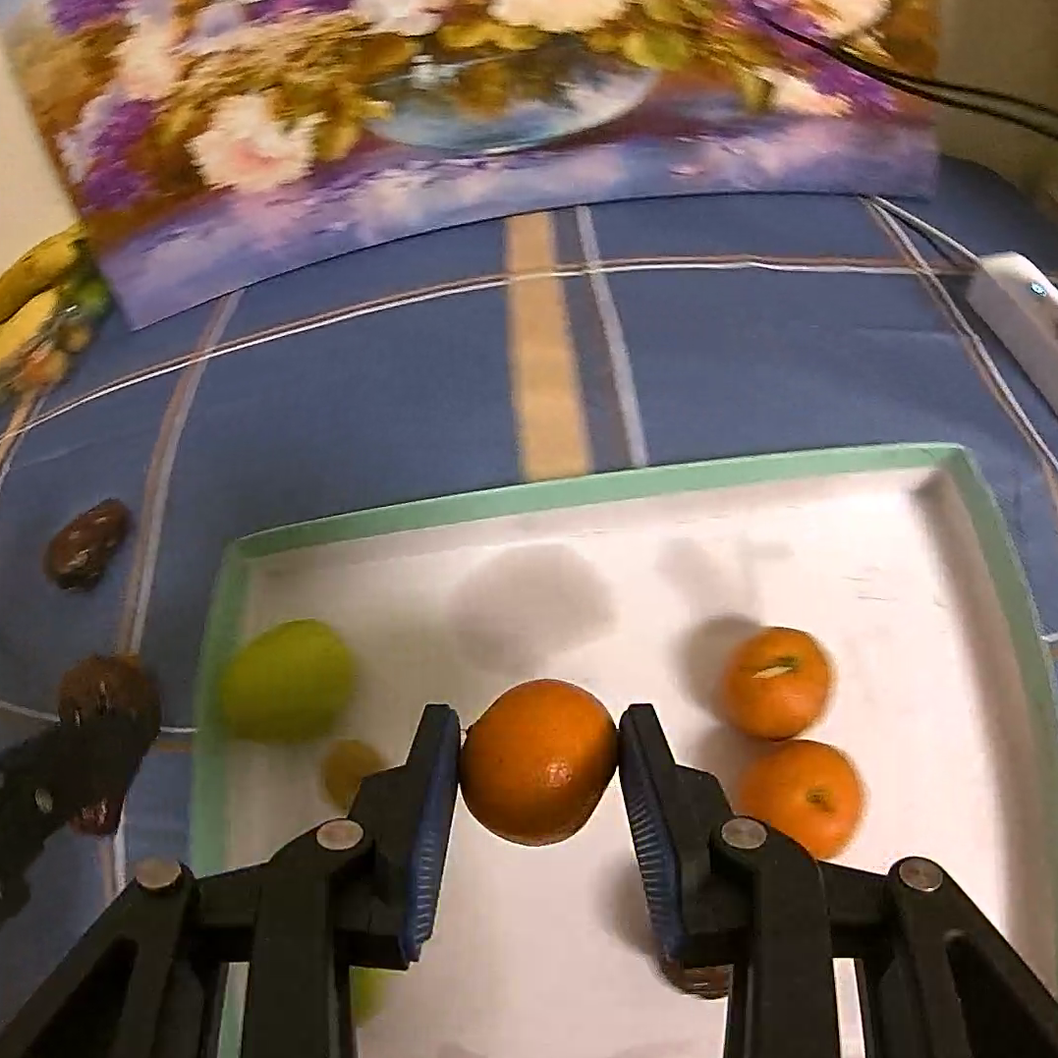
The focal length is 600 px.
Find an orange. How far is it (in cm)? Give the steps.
Pixel: (537, 758)
Endpoints: (471, 726), (601, 794)
Size in pixels = √((601 - 471)² + (794 - 726)²) = 147 px
True size ≈ 2.7 cm
Distance = focal length × true size / size in pixels = 600 × 2.7 / 147 = 11.0 cm
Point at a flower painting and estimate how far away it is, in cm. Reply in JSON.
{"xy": [259, 84], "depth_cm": 23.9}
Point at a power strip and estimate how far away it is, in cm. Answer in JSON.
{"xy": [1013, 298], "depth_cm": 21.8}
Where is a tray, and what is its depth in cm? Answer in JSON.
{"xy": [537, 1033], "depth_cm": 15.1}
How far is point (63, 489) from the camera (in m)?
0.29
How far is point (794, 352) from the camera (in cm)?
24.5
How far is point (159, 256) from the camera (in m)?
0.32
